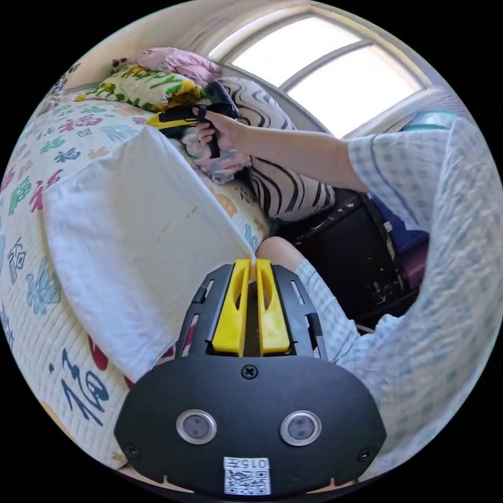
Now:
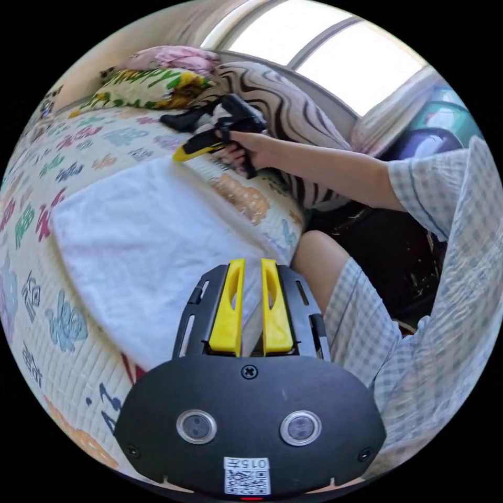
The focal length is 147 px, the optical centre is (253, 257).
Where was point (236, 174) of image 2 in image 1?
[210, 181]
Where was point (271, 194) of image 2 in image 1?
[240, 202]
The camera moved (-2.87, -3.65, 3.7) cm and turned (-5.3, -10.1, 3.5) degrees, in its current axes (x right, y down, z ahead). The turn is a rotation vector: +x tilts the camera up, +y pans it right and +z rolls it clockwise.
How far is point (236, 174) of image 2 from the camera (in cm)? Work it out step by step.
Match in image 1: (210, 181)
Lens distortion: too large to triangulate
Estimated depth: about 37.2 cm
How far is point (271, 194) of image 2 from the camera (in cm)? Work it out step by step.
Match in image 1: (240, 202)
Lens distortion: small
With the camera's turn undone = (240, 202) rotated by (5.3, 10.1, -3.5) degrees = (262, 186)
Shift in x = 262 - 271 = -9 px, too small to triangulate
Estimated depth: about 40.2 cm
